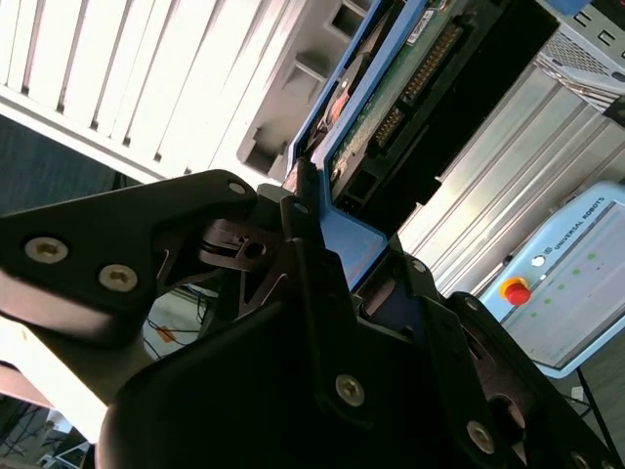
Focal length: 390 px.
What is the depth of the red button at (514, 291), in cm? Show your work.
Actual size ≈ 3.1 cm
Edge pixels: (509, 285), (525, 302)
Size in pixels = √((525 - 509)² + (302 - 285)²) = 23 px
Distance = focal length · actual size / size in pixels = 390 · 3.1 / 23 = 52.6 cm
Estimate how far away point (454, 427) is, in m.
0.071
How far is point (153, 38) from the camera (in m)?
0.407
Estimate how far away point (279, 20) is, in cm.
39.6
